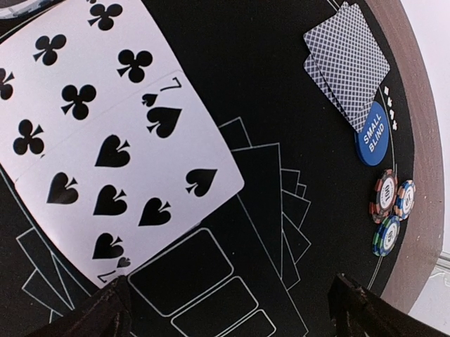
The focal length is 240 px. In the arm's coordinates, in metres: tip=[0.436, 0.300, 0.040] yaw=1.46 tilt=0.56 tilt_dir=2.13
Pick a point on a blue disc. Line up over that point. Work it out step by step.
Blue disc: at (373, 140)
Going straight down, the gripper lands at: (212, 272)
Error right in the image ≈ 0.124 m
Error up in the image ≈ 0.067 m
Image right, in the arm's axes = (cos(yaw), sin(yaw)) = (cos(1.46), sin(1.46)) = (0.111, 0.994)
Image up, in the arm's axes = (-sin(yaw), cos(yaw)) = (-0.994, 0.111)
Move = error right × image right + error up × image up = 0.124 × (0.111, 0.994) + 0.067 × (-0.994, 0.111) = (-0.053, 0.131) m
New position = tip + move = (0.436, 0.300) + (-0.053, 0.131) = (0.383, 0.431) m
Length of the move = √((-0.053)² + 0.131²) = 0.141 m
Lined up to begin with (within 0.02 m)? 0.141 ≥ 0.02, so no
